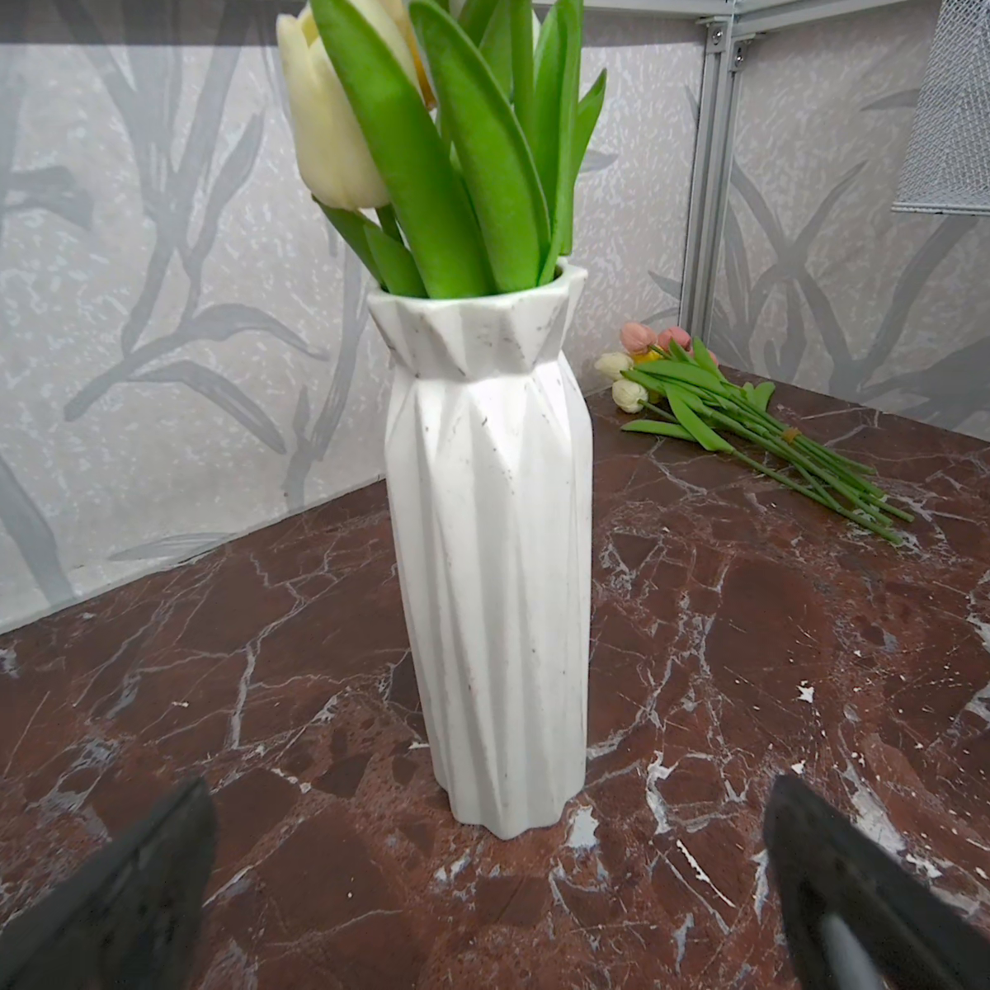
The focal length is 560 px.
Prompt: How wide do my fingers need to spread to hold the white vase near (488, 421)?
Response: 7.3 cm.

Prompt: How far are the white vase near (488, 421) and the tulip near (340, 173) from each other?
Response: 7.4 cm.

